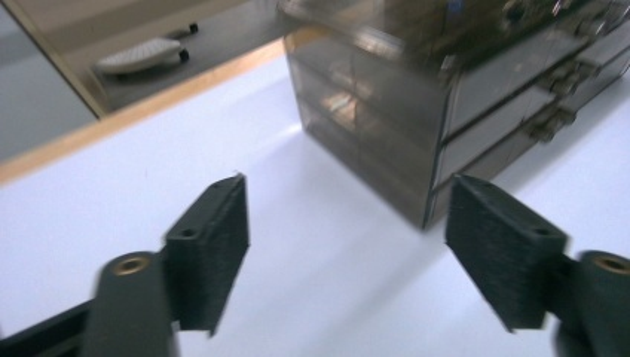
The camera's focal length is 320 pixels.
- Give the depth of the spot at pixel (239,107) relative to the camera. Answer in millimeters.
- 308 mm
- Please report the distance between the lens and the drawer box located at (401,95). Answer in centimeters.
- 14.3 cm
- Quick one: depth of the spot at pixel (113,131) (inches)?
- 13.4 in
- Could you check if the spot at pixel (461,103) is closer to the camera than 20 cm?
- yes
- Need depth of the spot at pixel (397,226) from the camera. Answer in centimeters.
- 20.1 cm
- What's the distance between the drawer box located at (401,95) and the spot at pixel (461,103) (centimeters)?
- 2.5 cm
